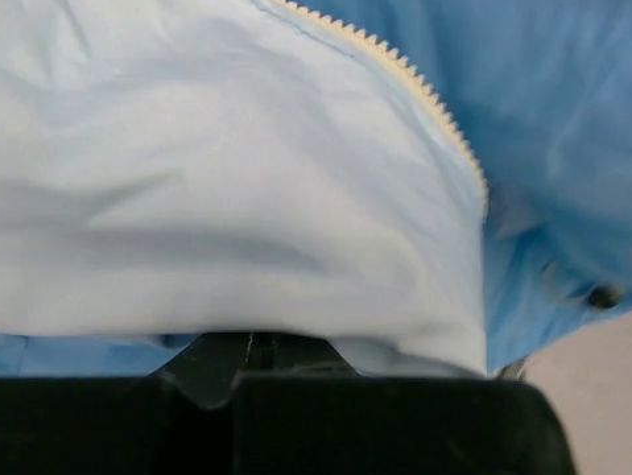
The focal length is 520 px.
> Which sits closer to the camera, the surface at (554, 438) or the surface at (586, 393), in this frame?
surface at (554, 438)
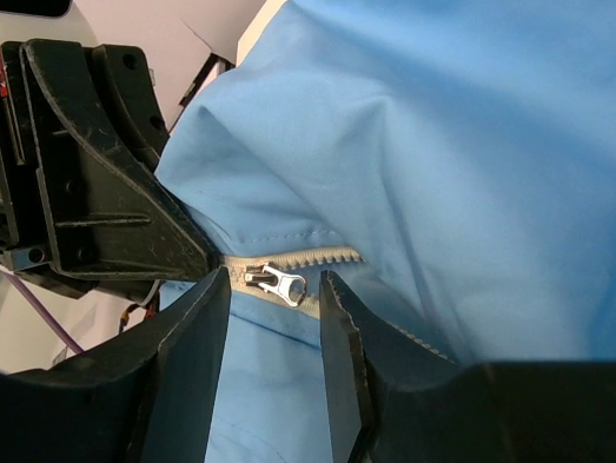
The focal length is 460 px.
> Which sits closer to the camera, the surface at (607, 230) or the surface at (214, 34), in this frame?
surface at (607, 230)
